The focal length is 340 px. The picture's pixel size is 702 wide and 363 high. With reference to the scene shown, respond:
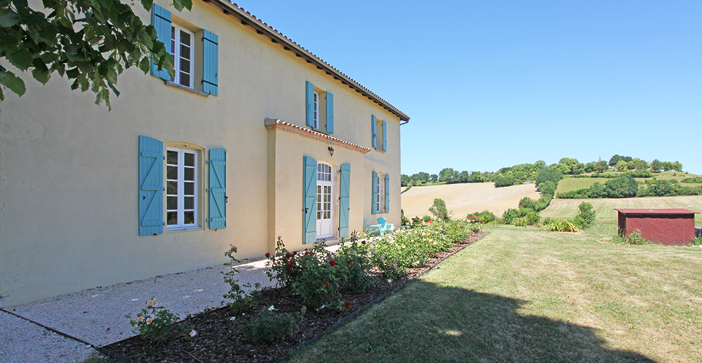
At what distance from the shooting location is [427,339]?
3381 millimetres

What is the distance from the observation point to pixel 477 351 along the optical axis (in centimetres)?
316

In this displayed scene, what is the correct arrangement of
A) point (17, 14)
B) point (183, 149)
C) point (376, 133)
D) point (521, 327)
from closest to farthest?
point (17, 14), point (521, 327), point (183, 149), point (376, 133)

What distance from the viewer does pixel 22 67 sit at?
1975 millimetres

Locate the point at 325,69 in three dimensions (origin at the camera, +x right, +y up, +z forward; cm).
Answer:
(-75, 327, 983)

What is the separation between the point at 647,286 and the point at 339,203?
6.85 meters

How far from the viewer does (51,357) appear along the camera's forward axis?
293cm

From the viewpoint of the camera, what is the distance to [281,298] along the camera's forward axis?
441 centimetres

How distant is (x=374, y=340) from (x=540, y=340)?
1705 mm

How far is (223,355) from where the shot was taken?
9.45 feet

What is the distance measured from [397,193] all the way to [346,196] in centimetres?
529

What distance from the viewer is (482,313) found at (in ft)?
13.8

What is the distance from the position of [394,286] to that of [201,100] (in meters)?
4.94

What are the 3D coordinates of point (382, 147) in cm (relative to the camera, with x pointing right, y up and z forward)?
(126, 136, 1362)

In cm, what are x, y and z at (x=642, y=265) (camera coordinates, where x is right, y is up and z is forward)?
(615, -177, 711)

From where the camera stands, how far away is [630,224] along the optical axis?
34.6 ft

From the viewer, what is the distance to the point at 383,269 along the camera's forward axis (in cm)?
566

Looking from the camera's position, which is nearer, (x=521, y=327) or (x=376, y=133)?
(x=521, y=327)

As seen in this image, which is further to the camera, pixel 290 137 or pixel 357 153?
pixel 357 153

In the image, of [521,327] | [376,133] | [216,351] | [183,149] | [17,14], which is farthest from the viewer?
[376,133]

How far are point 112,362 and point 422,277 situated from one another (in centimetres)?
454

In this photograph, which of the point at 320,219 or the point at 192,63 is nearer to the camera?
the point at 192,63

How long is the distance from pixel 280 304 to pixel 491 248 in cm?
705
